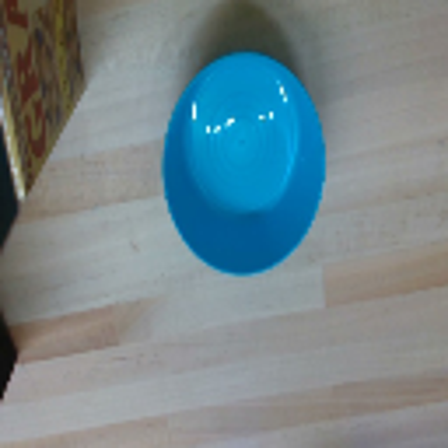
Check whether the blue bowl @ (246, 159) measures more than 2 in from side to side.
Yes
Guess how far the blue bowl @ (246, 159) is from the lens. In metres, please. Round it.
0.34 m
